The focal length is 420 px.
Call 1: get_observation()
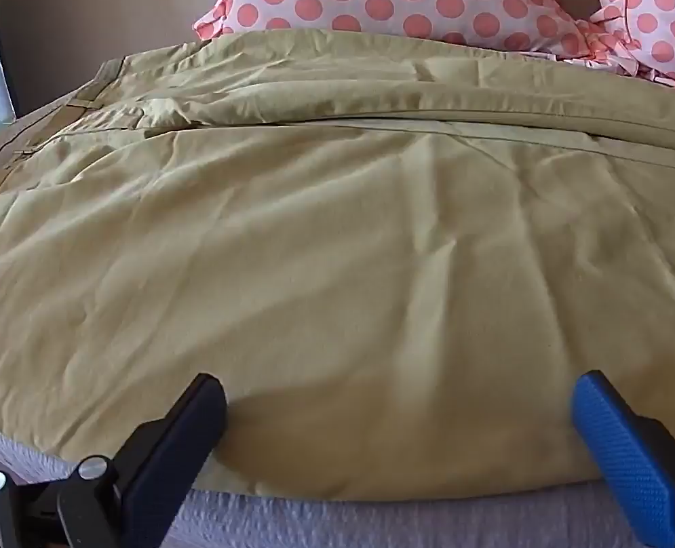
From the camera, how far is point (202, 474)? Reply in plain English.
Looking through the camera, point (202, 474) is about 9.9 cm away.
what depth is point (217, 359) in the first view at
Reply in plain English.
Relative to the camera, point (217, 359) in the first view sits at a depth of 12.8 cm.
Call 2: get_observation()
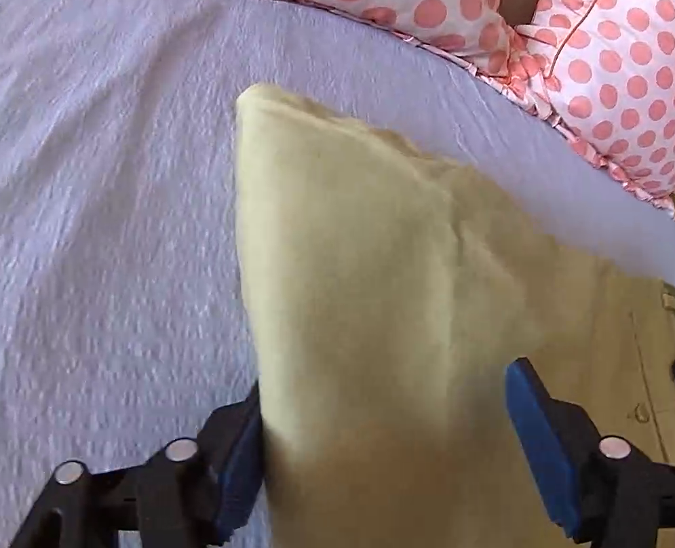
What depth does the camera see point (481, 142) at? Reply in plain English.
Point (481, 142) appears at a camera distance of 27.2 cm.
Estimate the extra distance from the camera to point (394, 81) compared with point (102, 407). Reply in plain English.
Relative to point (102, 407), point (394, 81) is further back by 15.8 cm.
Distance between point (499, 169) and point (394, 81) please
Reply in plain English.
distance from point (499, 169) to point (394, 81) is roughly 9.4 cm
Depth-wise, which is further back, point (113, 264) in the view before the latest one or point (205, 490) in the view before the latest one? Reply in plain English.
Of point (113, 264) in the view before the latest one and point (205, 490) in the view before the latest one, the one with the larger depth is point (113, 264) in the view before the latest one.
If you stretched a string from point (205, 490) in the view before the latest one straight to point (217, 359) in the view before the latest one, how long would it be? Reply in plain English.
The real-world distance between point (205, 490) in the view before the latest one and point (217, 359) in the view before the latest one is approximately 4.3 cm.
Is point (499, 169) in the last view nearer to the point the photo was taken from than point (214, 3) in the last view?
Nope
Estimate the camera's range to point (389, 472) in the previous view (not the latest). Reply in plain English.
In camera coordinates, point (389, 472) in the previous view (not the latest) has a depth of 9.6 cm.
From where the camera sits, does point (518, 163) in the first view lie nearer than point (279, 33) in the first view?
Yep
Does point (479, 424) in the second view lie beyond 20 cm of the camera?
Nope
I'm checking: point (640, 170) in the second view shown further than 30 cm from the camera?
Yep
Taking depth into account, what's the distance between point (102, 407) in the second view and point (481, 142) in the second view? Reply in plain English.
The estimated distance from point (481, 142) in the second view to point (102, 407) in the second view is 27.4 cm.
